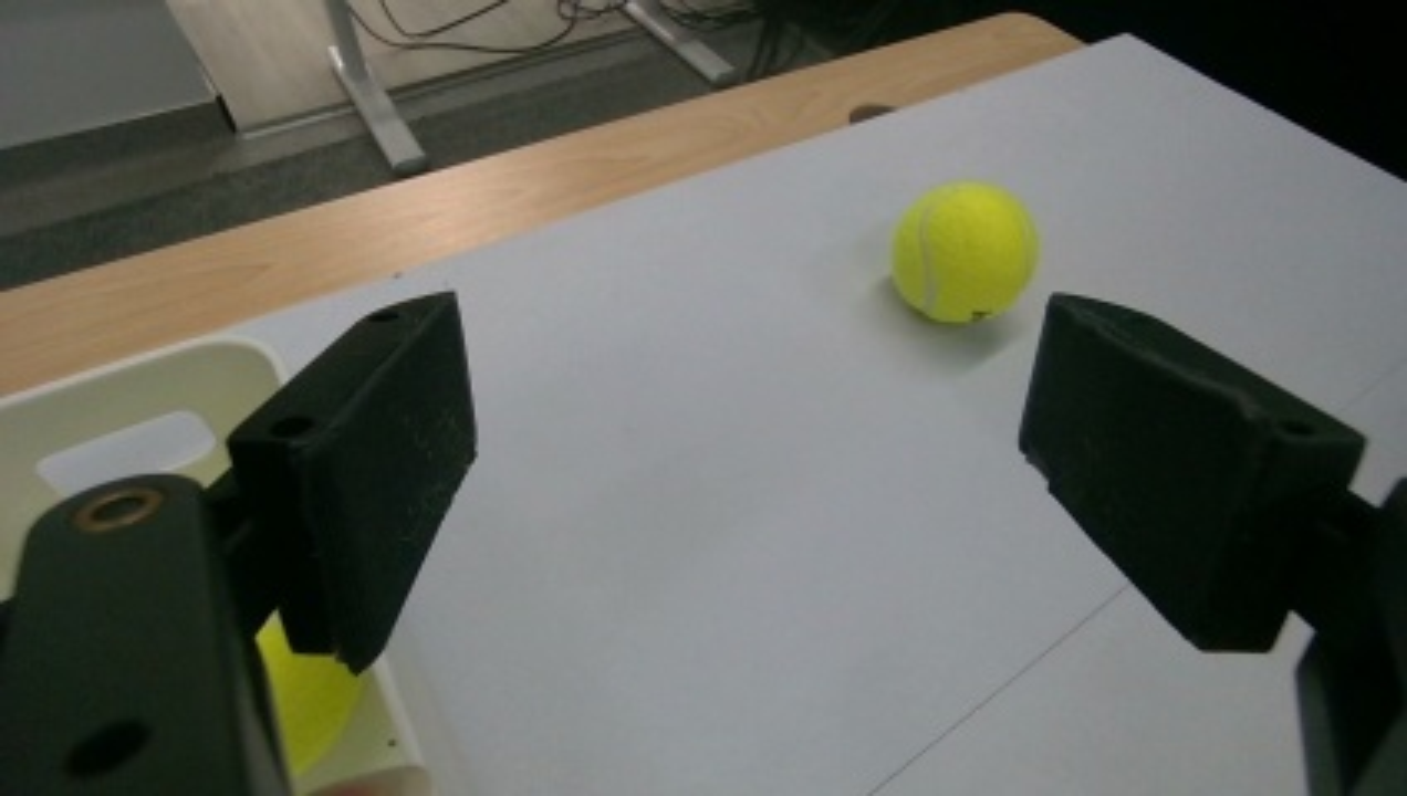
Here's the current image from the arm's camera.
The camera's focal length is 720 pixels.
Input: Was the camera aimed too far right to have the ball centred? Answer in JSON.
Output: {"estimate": "no"}
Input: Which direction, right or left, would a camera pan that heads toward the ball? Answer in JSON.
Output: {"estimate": "right"}
